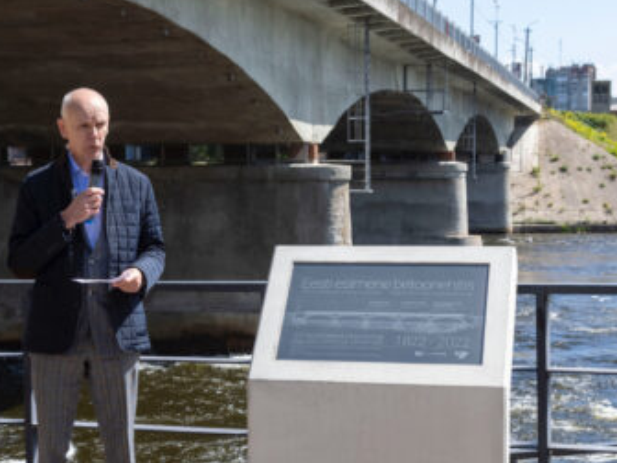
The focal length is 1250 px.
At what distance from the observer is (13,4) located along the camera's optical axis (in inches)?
639

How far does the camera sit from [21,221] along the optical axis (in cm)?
519

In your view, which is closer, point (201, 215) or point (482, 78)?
point (201, 215)

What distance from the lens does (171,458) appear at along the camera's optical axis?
14.4 metres

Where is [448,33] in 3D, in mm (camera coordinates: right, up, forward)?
(3808, 5358, 34134)

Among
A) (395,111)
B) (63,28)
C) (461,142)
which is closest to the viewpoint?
(63,28)

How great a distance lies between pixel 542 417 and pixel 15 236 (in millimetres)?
2585

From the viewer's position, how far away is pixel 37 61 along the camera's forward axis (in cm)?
2054

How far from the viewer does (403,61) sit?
3385 cm

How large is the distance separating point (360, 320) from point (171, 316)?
17.3m

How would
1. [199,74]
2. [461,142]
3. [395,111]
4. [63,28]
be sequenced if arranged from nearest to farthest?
[63,28] < [199,74] < [395,111] < [461,142]

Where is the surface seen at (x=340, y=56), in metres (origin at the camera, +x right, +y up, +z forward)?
(0.70, 3.86, 27.56)

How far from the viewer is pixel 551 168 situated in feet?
212

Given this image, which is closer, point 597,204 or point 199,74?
point 199,74

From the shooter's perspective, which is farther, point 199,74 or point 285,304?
point 199,74

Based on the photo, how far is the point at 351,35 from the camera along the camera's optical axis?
1078 inches

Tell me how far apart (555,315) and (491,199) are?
29.1m

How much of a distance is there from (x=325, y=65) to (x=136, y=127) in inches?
170

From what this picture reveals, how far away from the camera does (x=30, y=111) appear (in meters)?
24.1

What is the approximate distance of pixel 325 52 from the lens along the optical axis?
86.4 feet

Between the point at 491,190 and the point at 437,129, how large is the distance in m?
16.0

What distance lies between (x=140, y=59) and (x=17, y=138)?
6588 millimetres

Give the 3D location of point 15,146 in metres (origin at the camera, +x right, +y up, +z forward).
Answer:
(-6.29, 1.83, 26.58)
